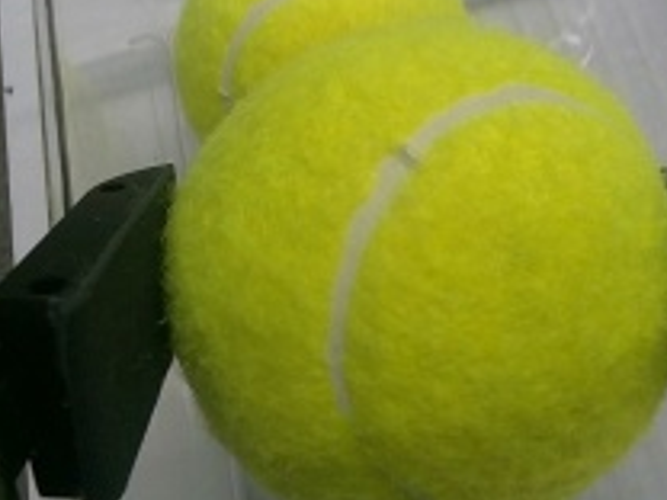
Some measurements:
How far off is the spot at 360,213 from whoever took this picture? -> about 3.0 in
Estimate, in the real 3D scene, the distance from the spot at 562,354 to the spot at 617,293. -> about 0.4 in
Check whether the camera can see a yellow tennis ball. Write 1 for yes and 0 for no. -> 1
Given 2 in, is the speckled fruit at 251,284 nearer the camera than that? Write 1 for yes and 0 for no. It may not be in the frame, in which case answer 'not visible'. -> not visible
